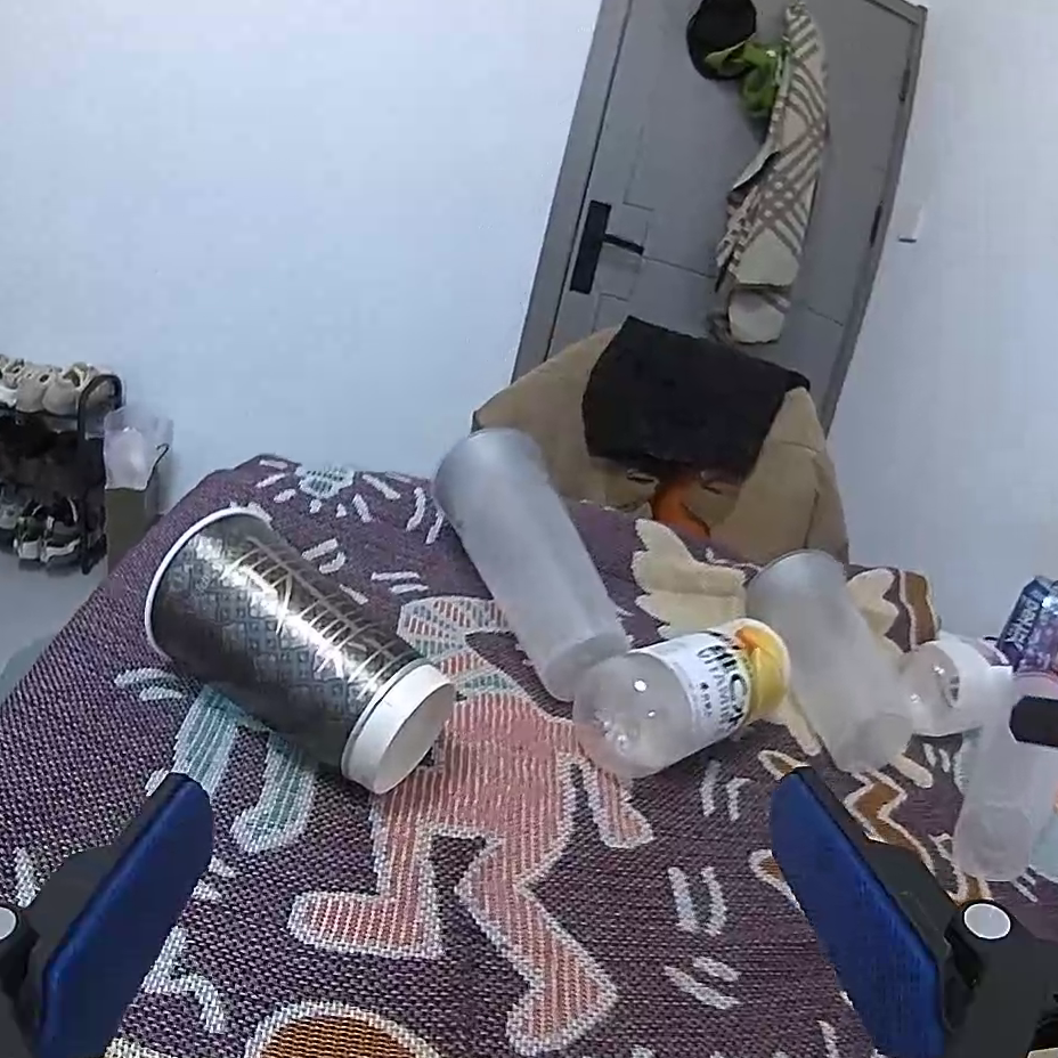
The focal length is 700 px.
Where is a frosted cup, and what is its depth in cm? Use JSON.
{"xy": [490, 486], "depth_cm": 45.9}
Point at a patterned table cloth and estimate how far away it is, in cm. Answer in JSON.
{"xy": [503, 1041], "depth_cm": 20.6}
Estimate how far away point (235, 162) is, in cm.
142.2
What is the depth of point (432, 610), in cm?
45.8
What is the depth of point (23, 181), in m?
1.36
